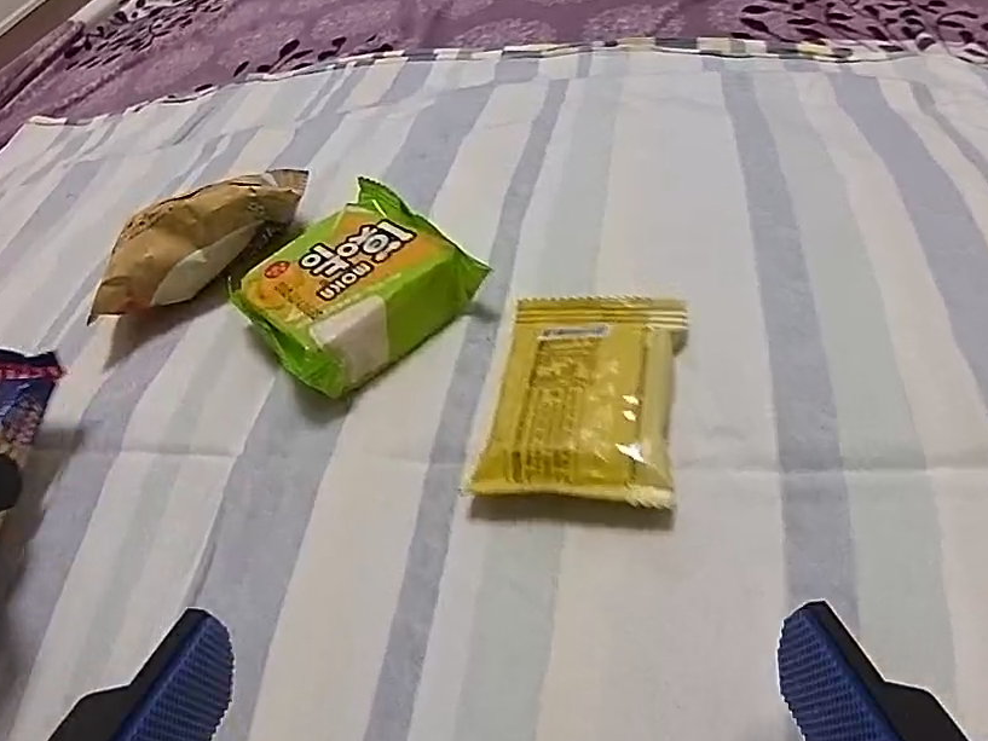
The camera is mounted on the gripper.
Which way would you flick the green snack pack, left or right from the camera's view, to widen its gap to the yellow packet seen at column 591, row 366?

Left.

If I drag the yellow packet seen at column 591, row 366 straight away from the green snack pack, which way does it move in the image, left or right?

Right.

